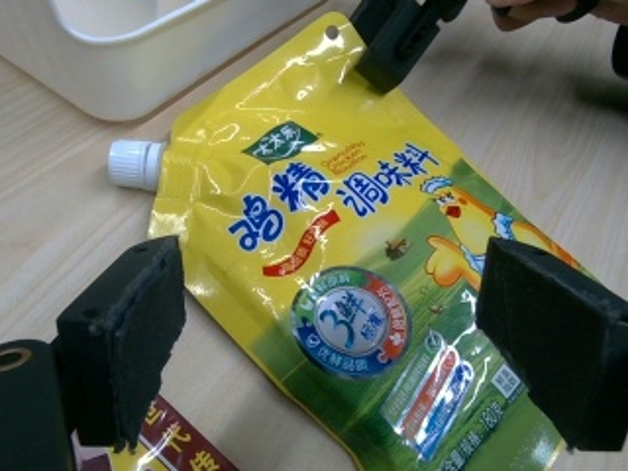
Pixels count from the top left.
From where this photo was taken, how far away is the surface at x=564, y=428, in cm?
7.5 centimeters

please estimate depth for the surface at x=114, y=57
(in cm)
16.5 centimeters

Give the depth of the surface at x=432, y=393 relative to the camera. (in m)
0.143 meters

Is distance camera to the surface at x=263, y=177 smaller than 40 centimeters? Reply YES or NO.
YES

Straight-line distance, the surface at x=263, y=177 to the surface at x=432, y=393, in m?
0.107 meters

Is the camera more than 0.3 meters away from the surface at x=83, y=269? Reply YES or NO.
NO

